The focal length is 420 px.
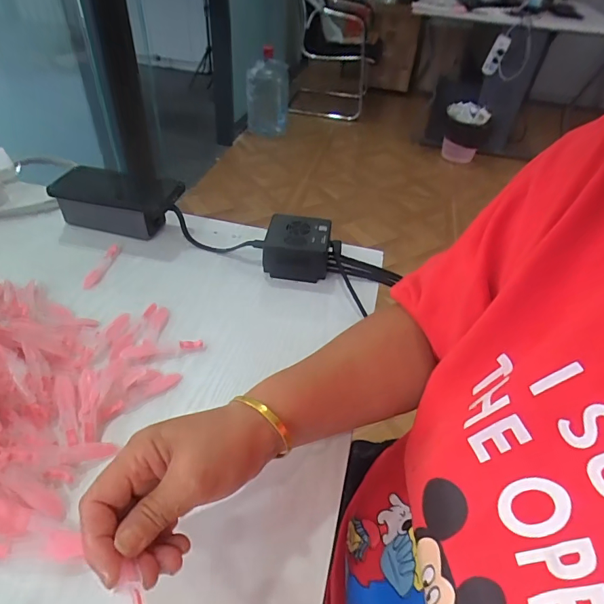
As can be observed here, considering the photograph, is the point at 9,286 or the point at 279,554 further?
the point at 9,286

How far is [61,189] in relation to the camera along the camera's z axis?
0.513 meters

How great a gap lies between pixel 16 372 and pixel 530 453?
0.380 m

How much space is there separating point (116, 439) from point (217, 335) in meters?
0.136

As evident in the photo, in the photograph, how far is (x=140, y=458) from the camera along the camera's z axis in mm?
236

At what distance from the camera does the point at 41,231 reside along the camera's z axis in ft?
1.833

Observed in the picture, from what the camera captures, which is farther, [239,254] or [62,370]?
[239,254]

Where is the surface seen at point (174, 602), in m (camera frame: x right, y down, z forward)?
(-0.080, 0.189, 0.265)

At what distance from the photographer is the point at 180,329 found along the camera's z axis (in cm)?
44.7

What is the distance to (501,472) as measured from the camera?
22.3 centimetres

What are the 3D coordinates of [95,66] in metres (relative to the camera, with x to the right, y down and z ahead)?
(-0.532, -0.606, 1.084)

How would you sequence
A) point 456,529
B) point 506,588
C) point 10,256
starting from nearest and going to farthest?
point 506,588, point 456,529, point 10,256

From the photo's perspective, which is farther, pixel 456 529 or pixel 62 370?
pixel 62 370

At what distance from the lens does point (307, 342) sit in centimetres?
44.8

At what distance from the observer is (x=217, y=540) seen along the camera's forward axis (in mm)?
298

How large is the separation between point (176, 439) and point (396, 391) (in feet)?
0.546

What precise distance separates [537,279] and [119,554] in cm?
25.6

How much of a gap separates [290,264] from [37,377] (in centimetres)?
27.4

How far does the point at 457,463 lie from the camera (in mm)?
245

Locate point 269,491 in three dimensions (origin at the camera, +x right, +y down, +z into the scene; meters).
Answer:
(-0.025, 0.149, 0.329)

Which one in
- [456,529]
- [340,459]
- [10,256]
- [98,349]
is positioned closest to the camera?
[456,529]

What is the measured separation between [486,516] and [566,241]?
148mm

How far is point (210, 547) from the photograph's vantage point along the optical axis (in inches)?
11.53
